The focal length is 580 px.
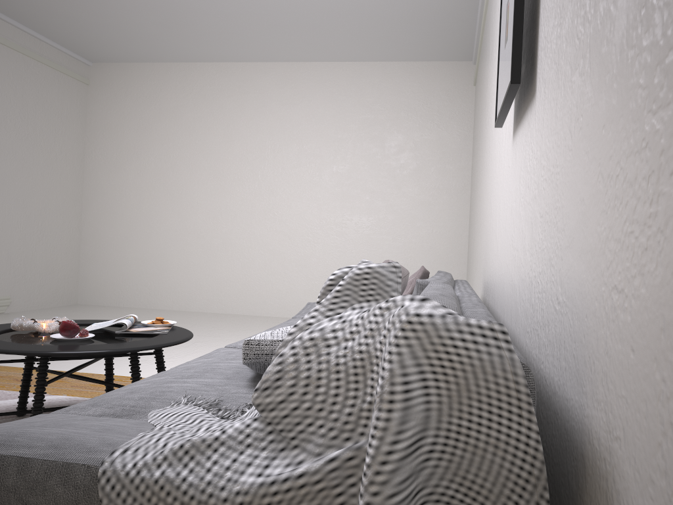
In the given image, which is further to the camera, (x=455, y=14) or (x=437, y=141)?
(x=437, y=141)

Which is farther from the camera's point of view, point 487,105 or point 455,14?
point 455,14

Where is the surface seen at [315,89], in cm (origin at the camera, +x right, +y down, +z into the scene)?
(-55, -204, 728)

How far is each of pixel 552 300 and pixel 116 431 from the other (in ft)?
2.96

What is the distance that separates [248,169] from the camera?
7.41m

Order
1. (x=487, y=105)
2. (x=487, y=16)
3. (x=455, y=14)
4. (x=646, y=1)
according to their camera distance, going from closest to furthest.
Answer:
(x=646, y=1) < (x=487, y=105) < (x=487, y=16) < (x=455, y=14)

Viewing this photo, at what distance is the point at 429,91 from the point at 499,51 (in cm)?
506

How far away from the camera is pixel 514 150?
2101 mm

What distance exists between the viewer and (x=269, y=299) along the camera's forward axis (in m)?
7.35

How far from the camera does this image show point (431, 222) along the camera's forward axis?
23.1 feet

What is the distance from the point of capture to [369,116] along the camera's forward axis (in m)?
7.17

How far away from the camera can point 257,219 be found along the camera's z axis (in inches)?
291

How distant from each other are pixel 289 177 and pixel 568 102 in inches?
250

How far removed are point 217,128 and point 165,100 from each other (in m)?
0.81

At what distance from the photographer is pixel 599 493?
2.59 feet

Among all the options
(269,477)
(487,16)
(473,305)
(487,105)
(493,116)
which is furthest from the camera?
(487,16)

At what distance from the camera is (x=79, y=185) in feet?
25.2

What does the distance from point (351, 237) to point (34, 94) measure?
406 centimetres

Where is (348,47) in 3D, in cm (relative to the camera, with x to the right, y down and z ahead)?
(-13, -237, 672)

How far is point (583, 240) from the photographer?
0.96 metres

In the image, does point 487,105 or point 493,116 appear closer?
point 493,116

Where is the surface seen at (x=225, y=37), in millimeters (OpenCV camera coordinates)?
(-1517, -2435, 6586)

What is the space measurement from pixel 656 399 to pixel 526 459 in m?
0.29
